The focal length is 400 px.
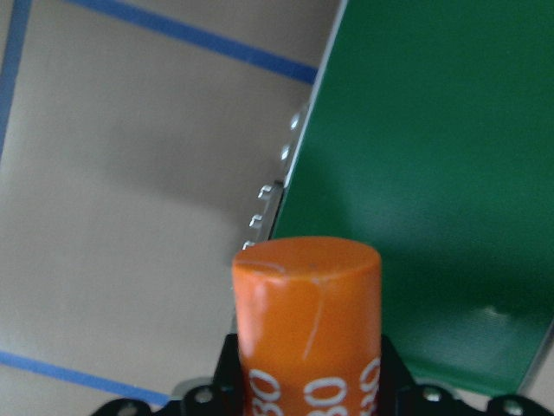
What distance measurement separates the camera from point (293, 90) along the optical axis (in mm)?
248

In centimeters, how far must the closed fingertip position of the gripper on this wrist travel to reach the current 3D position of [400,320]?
6.2

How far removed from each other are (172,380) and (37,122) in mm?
195

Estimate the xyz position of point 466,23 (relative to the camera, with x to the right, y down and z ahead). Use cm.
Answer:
(8.0, -7.9, 17.3)

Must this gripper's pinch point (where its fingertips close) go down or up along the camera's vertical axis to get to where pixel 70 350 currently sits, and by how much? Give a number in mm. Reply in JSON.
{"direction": "down", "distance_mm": 42}

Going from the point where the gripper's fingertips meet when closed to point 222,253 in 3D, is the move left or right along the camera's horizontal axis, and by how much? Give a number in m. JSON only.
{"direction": "left", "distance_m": 0.051}

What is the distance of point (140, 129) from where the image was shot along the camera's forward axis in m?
0.251

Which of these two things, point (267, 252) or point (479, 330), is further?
point (479, 330)

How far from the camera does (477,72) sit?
177 millimetres

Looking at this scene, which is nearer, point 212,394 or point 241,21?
point 212,394

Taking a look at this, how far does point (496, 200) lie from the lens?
0.617ft

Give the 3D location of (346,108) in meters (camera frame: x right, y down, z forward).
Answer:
(0.029, -0.044, 0.179)

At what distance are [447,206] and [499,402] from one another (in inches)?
3.96

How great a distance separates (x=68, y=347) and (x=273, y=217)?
194 mm

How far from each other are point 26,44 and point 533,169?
28.8 centimetres

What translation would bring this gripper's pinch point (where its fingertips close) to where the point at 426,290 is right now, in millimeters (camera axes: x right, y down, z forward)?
(60, -18, 37)

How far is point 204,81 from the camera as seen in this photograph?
0.246 metres

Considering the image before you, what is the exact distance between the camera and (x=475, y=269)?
0.195 m

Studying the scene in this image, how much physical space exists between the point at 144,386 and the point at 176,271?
9.0 centimetres

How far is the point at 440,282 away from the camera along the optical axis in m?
0.196

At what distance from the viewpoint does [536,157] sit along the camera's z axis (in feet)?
0.604

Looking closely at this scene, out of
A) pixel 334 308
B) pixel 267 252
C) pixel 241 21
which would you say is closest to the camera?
pixel 334 308

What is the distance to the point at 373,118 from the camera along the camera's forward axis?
0.180 meters

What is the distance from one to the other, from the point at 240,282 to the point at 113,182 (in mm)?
172

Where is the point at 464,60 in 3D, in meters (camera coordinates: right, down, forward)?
(0.081, -0.065, 0.176)

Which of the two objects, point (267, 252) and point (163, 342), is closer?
point (267, 252)

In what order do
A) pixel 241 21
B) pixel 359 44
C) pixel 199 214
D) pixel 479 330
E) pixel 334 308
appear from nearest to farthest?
pixel 334 308, pixel 359 44, pixel 479 330, pixel 241 21, pixel 199 214
